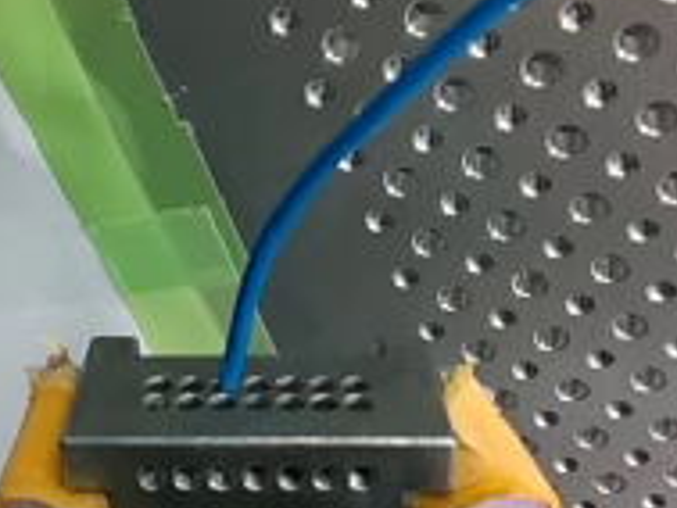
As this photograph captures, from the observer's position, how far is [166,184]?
284 millimetres

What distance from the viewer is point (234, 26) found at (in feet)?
0.825

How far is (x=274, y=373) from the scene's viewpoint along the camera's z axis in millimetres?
120

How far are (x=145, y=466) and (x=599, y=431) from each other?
234 millimetres

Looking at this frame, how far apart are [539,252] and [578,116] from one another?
4.1 centimetres

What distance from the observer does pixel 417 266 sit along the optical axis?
289 millimetres

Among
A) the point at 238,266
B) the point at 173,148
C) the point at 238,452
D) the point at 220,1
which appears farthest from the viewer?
the point at 238,266

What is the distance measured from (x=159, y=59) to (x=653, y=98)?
11.4cm

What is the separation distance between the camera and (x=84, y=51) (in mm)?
262

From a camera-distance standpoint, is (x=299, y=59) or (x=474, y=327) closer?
(x=299, y=59)

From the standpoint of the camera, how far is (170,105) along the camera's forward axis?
0.268 meters

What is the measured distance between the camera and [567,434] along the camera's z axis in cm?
32.0

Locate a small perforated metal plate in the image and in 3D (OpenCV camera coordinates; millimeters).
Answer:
[256,423], at (-9, 18, 112)

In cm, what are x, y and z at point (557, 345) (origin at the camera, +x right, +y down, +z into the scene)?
(5.9, 2.5, 30.1)

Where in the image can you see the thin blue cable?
(474, 23)

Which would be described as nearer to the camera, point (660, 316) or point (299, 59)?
point (299, 59)

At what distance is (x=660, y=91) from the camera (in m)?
0.247

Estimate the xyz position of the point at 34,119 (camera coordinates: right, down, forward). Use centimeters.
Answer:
(-8.0, -3.5, 27.7)
